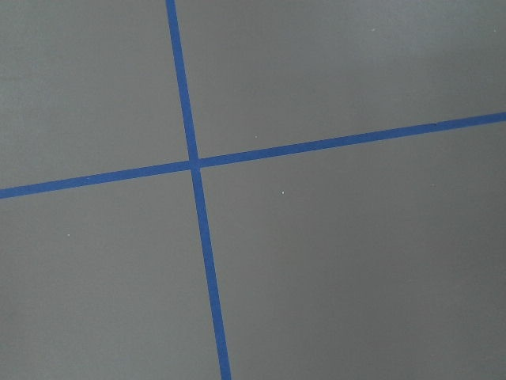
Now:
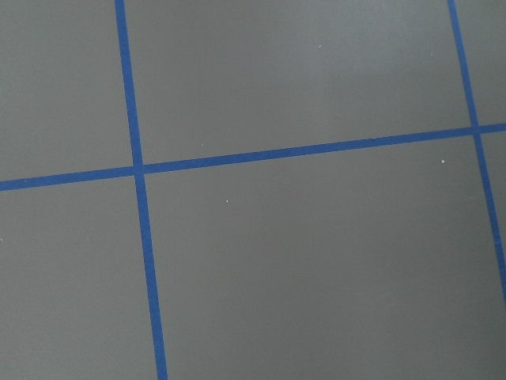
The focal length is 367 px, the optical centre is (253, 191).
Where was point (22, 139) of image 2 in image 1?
[83, 138]
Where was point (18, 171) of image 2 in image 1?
[80, 169]
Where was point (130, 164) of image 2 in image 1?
[186, 158]
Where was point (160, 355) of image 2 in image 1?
[222, 348]
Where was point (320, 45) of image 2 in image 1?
[374, 28]
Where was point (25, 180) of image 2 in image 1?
[87, 178]
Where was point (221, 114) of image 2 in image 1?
[274, 105]
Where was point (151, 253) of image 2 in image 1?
[209, 247]
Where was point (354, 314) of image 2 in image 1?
[420, 308]
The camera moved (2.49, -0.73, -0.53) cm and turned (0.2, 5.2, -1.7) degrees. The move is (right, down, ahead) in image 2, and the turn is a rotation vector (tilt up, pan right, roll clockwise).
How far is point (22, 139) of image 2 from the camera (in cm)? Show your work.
Match in image 1: (83, 138)
Lens distortion: small
Corrected for the turn = (83, 138) rotated by (-0.2, -5.2, 1.7) degrees = (43, 131)
Disparity in x = 43 − 22 = 21 px
Pixels from centre = 43 − 253 = -210 px
Depth = (focal length × move right − pixels from centre × move ahead) ÷ disparity = (367 × 2.49 − (-210) × (-0.53)) ÷ 21 = (913.83 − 111.3) ÷ 21 = 802.53 ÷ 21 = 38.2 cm
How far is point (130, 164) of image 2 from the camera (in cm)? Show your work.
Match in image 1: (186, 158)
Lens distortion: small
Corrected for the turn = (186, 158) rotated by (-0.2, -5.2, 1.7) degrees = (152, 156)
Disparity in x = 152 − 130 = 22 px
Pixels from centre = 152 − 253 = -101 px
Depth = (focal length × move right − pixels from centre × move ahead) ÷ disparity = (367 × 2.49 − (-101) × (-0.53)) ÷ 22 = (913.83 − 53.53) ÷ 22 = 860.3 ÷ 22 = 39.1 cm
